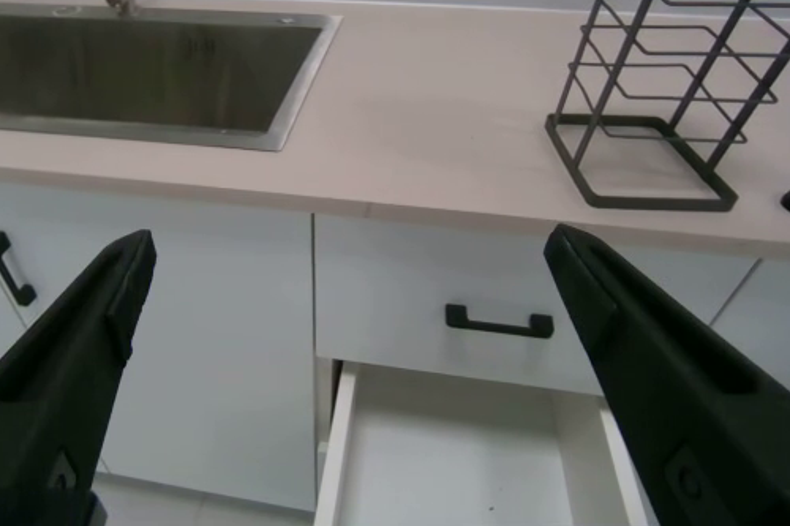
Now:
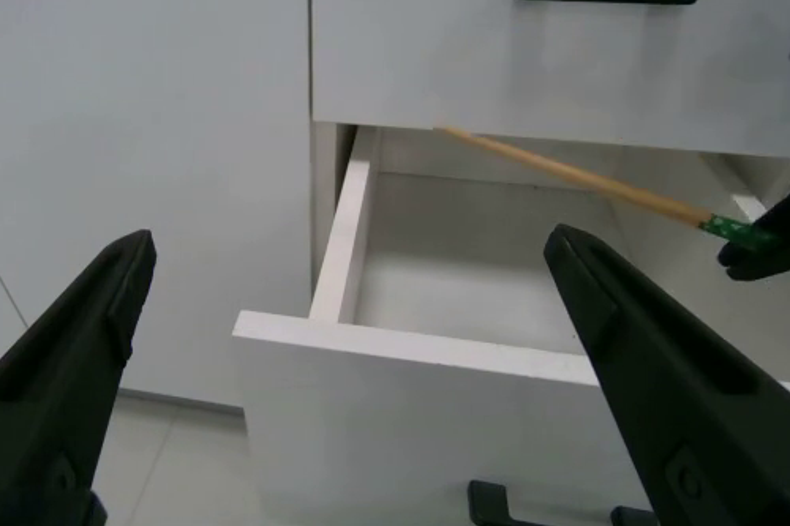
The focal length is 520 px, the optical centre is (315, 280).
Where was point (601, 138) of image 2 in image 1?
[508, 381]
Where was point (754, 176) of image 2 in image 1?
hidden
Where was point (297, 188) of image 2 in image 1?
[304, 388]
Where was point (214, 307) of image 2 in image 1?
[240, 443]
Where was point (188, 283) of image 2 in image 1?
[222, 429]
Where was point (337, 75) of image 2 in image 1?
[332, 338]
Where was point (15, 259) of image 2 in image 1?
hidden
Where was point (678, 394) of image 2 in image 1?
on the gripper
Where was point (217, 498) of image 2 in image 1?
out of view
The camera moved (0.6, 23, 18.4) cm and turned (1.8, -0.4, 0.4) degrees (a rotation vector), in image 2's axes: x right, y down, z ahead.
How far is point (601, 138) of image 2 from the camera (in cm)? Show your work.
In image 1: (508, 381)
Lens distortion: small
With the camera's turn undone = (508, 381) rotated by (-1.8, 0.4, -0.4) degrees = (514, 397)
Disparity in y = 397 - 138 = 259 px
Pixels from centre = 397 - 280 = 117 px
Depth = (focal length * move down - pixels from centre * move ahead) / disparity = (520 * 23 - 117 * 18.4) / 259 = (11960 - 2152.8) / 259 = 9807.2 / 259 = 37.9 cm
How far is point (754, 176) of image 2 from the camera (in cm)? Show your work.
In image 1: hidden, so can't triangulate
Estimated depth ~ 40.6 cm
